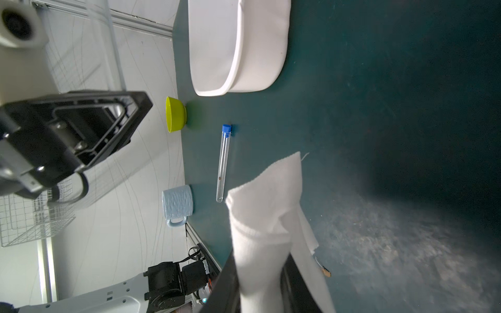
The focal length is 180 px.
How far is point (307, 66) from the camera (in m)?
0.17
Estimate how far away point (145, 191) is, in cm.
65.5
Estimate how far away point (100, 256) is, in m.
0.59
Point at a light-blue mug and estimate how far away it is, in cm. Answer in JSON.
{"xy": [176, 197], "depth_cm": 57.3}
